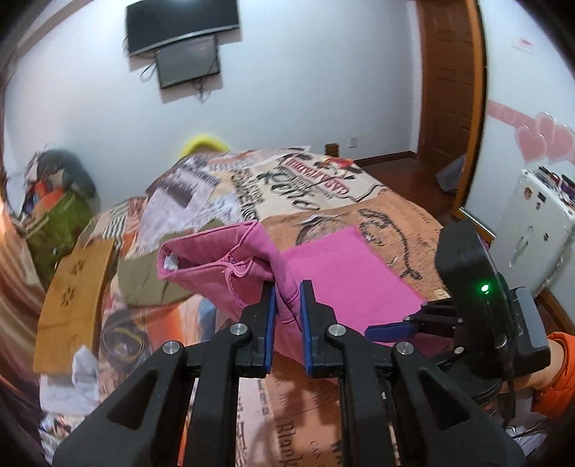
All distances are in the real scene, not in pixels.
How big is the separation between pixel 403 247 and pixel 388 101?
196.3 cm

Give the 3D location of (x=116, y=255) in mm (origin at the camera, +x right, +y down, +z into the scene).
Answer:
(-591, 79, 587)

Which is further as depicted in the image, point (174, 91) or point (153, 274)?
point (174, 91)

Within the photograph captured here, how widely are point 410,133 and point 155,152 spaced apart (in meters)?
2.44

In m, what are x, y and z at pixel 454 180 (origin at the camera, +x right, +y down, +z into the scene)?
(1.345, -0.426, 1.384)

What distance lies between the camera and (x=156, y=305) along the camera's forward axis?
1.151 feet

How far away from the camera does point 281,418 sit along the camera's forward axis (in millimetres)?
145

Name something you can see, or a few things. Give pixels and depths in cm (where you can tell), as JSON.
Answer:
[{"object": "white appliance", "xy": [531, 229]}, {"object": "open waistband", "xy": [201, 255]}, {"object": "cardboard box", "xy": [71, 297]}, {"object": "printed bedspread", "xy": [288, 186], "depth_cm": 60.9}, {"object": "wooden door", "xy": [449, 79], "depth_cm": 125.1}]

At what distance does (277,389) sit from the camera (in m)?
0.17

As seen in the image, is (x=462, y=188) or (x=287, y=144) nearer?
(x=462, y=188)

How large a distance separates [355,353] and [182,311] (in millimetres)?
368

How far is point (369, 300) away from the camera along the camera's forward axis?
0.26 meters

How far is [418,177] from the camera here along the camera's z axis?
1.77 m

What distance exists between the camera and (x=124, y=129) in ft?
3.40

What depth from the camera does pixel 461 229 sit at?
10.4 centimetres

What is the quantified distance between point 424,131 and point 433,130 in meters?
0.11

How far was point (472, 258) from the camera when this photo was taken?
0.241 feet

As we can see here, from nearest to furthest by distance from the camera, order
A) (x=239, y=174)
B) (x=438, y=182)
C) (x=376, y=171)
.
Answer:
(x=239, y=174), (x=438, y=182), (x=376, y=171)
